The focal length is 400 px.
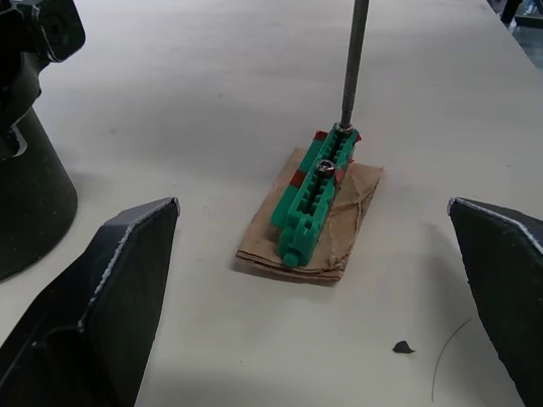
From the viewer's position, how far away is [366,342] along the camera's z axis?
89mm

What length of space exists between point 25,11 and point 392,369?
0.10m

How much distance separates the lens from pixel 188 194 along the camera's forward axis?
0.12 meters

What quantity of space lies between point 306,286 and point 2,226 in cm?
7.6

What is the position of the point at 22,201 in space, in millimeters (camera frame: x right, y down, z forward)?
(-62, 0, 101)

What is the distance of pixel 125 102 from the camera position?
0.16 metres

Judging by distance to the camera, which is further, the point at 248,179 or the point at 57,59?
the point at 248,179

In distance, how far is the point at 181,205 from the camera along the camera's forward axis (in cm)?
12.0

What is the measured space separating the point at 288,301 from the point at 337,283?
0.01 m

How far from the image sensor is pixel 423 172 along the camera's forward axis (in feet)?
0.41

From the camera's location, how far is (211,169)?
0.13 meters

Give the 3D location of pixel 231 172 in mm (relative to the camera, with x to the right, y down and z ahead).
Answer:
(-13, -10, 129)

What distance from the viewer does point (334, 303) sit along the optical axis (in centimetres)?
9.5

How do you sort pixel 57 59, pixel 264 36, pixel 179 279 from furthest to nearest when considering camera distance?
pixel 264 36, pixel 179 279, pixel 57 59

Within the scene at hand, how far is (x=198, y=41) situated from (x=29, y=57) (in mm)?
126

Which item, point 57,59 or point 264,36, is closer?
point 57,59

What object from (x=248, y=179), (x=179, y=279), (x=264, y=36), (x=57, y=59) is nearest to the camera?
(x=57, y=59)

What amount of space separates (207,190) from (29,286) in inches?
2.06

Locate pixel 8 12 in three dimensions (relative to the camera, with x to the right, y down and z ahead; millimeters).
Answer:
(-48, -35, 72)

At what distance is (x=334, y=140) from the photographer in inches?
4.70

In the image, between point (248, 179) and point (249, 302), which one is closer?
point (249, 302)

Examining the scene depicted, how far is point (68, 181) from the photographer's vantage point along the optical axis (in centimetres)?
12.1

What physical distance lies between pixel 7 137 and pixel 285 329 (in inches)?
2.88
